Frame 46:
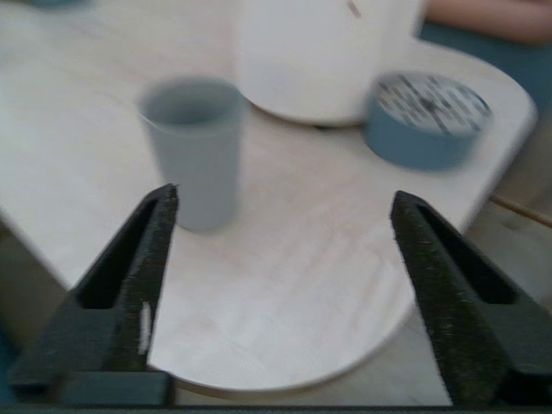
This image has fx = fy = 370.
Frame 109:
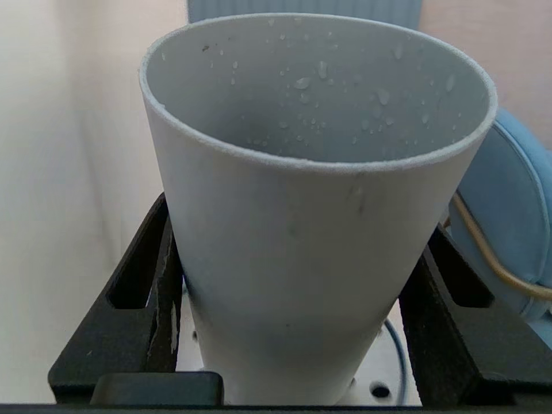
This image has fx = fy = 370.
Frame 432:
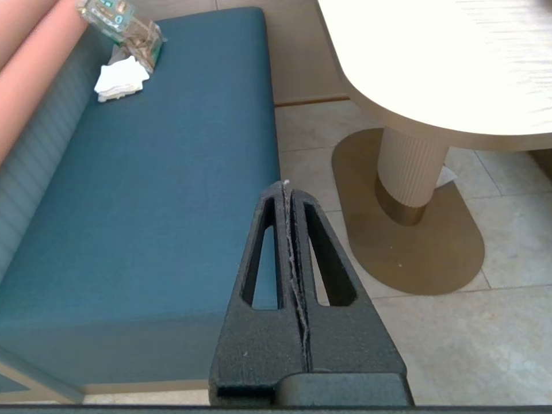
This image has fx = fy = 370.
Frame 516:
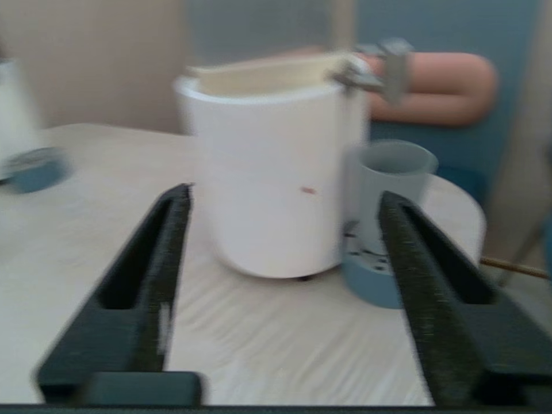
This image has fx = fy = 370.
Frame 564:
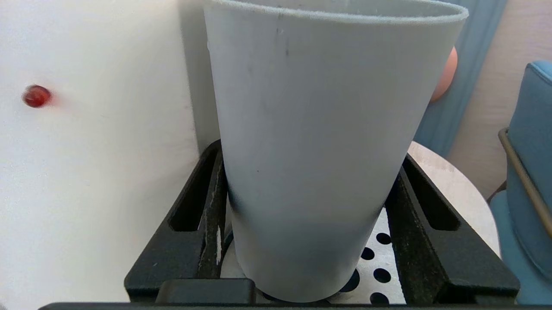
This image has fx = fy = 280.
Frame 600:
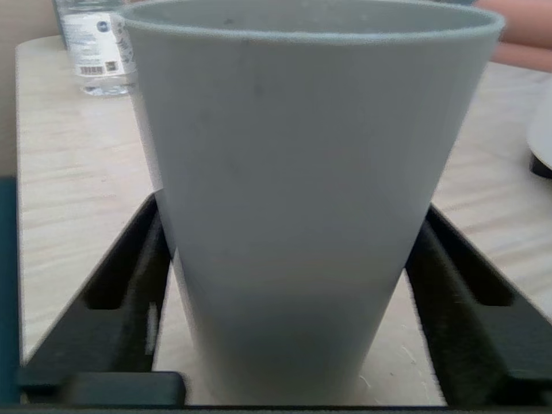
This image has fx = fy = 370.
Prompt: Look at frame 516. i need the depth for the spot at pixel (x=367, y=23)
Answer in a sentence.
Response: By my estimate, the spot at pixel (x=367, y=23) is 48.6 inches from the camera.

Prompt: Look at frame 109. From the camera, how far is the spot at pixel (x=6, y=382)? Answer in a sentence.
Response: Seen from the camera, the spot at pixel (x=6, y=382) lies at a depth of 6.1 inches.

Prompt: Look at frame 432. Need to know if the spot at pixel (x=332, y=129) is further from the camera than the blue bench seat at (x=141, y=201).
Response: yes

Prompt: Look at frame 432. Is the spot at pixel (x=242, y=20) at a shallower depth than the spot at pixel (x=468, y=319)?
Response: no

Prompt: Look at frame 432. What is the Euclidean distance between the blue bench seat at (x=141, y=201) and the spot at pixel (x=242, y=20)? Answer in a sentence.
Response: The straight-line distance between the blue bench seat at (x=141, y=201) and the spot at pixel (x=242, y=20) is 32.6 inches.

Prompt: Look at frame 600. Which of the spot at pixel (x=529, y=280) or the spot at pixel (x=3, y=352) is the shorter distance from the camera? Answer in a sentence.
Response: From the camera's viewpoint, the closer of the spot at pixel (x=529, y=280) and the spot at pixel (x=3, y=352) is the spot at pixel (x=529, y=280).

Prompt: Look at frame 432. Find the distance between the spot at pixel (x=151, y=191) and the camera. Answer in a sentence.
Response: From where the picture was taken, the spot at pixel (x=151, y=191) is about 29.7 inches away.

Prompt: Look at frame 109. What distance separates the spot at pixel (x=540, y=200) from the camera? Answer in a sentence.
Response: The range from the camera to the spot at pixel (x=540, y=200) is 24.0 inches.

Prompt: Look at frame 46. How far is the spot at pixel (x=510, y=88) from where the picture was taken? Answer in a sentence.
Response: The camera is separated from the spot at pixel (x=510, y=88) by 23.5 inches.

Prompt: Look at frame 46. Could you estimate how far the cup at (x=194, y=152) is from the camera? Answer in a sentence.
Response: The cup at (x=194, y=152) is at a depth of 11.6 inches.

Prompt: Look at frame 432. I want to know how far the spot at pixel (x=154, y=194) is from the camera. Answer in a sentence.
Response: In camera coordinates, the spot at pixel (x=154, y=194) has a depth of 29.5 inches.

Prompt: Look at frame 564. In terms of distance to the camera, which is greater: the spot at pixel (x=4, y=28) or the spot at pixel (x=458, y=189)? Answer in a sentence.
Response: Of the spot at pixel (x=4, y=28) and the spot at pixel (x=458, y=189), the one sitting further away is the spot at pixel (x=458, y=189).

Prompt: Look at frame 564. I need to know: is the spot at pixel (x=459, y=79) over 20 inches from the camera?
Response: yes

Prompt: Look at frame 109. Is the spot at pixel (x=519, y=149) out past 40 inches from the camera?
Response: no

